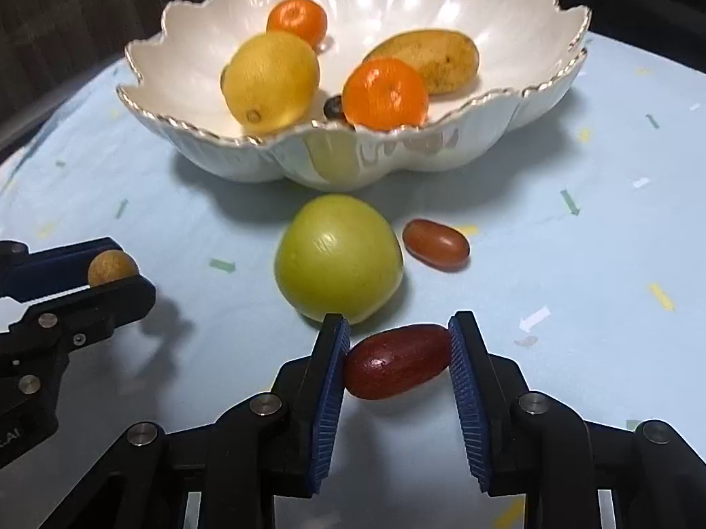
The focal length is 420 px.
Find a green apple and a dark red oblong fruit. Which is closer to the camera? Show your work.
Green apple: at (340, 257), depth ≈ 13.6 cm
Dark red oblong fruit: at (392, 362), depth ≈ 10.5 cm
Compare the depths: 10.5 < 13.6
Answer: dark red oblong fruit
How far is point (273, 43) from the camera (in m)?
0.208
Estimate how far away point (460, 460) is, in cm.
12.5
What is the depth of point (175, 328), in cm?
16.2
